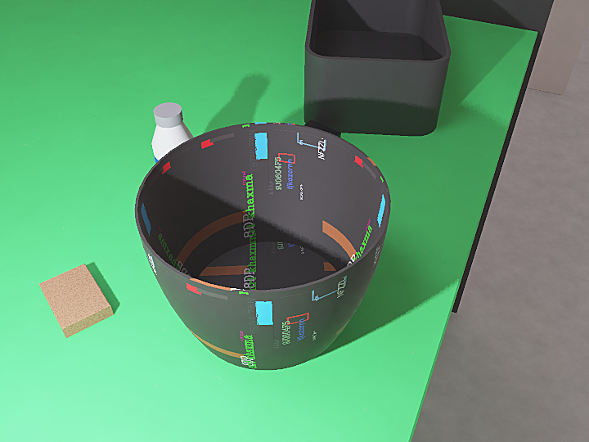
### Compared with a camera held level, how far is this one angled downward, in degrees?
44

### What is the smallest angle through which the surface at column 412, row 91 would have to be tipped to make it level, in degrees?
90

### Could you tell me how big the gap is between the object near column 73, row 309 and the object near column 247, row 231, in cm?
6.8

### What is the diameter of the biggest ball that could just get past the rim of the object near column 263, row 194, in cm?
21.5

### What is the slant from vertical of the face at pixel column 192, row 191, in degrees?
8

